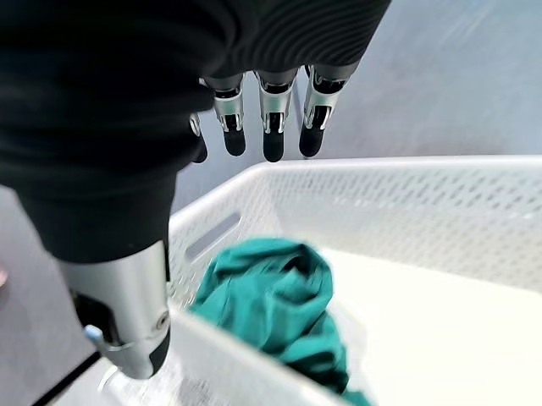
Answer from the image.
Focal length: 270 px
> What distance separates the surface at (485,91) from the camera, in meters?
It's 0.361 meters away.
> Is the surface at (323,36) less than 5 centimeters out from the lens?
No.
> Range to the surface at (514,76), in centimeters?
About 33.8 centimeters from the camera.
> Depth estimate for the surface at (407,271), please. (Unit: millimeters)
Estimated at 309 millimeters.
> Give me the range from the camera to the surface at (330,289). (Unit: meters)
It's roughly 0.227 meters from the lens.
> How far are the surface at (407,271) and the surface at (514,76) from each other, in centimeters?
About 29.1 centimeters.
